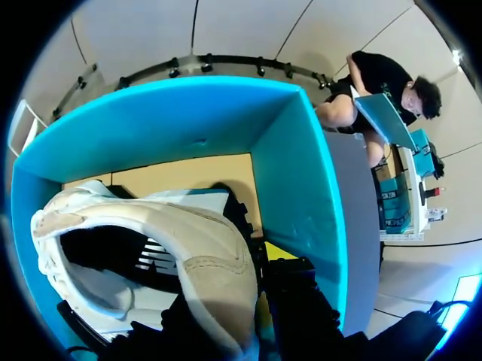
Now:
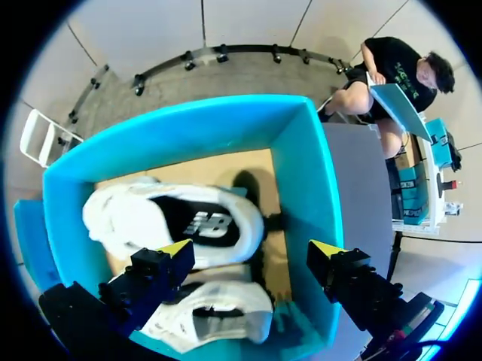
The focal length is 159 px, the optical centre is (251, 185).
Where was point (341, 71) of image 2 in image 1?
[323, 86]
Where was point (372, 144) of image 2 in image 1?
[358, 152]
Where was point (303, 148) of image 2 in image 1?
[293, 145]
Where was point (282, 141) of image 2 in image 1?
[266, 140]
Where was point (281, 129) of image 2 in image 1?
[265, 127]
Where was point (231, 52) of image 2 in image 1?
[216, 62]
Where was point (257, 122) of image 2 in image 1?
[239, 113]
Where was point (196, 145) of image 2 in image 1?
[167, 141]
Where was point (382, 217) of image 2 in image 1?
[370, 225]
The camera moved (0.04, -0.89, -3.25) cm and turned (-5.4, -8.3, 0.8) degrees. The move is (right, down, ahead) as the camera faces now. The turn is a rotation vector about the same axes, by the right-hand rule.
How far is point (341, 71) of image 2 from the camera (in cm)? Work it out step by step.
Match in image 1: (323, 86)
Lens distortion: too large to triangulate
Estimated depth ≈ 128.9 cm
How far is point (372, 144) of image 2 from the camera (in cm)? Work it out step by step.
Match in image 1: (358, 152)
Lens distortion: too large to triangulate
Estimated depth ≈ 30.1 cm
